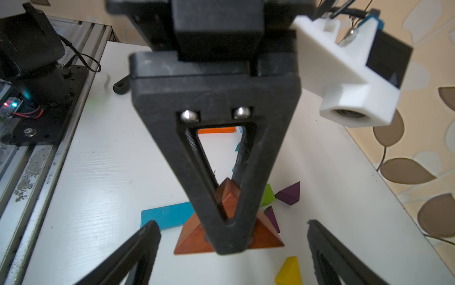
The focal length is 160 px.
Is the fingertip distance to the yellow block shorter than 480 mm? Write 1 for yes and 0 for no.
1
